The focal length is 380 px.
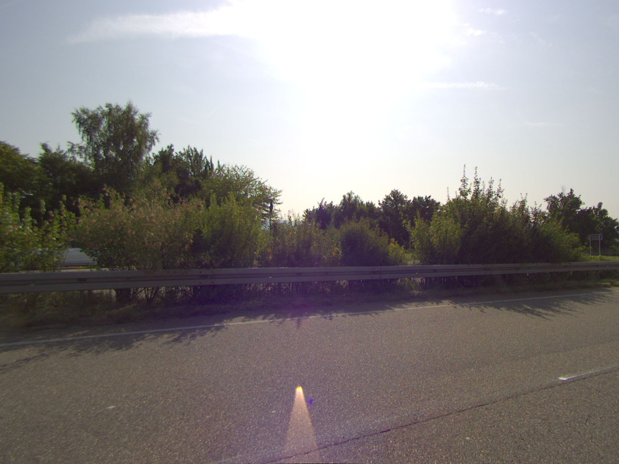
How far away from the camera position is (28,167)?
2238 cm

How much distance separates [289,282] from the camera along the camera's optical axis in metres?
9.12

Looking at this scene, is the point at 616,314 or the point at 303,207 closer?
the point at 616,314

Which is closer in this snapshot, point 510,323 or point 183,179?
point 510,323

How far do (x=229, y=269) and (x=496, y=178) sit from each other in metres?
8.52

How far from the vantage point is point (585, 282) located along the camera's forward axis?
39.1ft

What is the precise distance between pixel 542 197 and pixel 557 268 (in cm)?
4801

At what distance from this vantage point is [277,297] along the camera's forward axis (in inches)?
321

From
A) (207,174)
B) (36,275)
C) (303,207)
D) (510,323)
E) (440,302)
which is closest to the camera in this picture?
(36,275)

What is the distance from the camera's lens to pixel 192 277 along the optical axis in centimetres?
723

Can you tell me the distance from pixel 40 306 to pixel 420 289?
815 cm

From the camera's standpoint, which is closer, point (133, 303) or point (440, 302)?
point (133, 303)

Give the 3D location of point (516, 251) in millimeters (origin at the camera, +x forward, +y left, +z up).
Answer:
(11325, -6252, -582)

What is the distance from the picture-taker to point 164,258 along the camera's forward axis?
758cm

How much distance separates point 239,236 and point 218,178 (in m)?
28.8

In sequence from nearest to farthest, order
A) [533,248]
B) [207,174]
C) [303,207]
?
[533,248]
[207,174]
[303,207]

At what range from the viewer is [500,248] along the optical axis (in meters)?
11.1

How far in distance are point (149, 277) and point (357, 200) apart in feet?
192

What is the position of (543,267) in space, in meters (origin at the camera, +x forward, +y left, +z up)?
(12.19, -7.62, -1.11)

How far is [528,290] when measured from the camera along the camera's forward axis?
414 inches

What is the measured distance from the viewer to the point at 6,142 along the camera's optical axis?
2215 centimetres

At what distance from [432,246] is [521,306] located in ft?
10.3

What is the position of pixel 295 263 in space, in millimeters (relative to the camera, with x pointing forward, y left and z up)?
(8474, 309, -669)
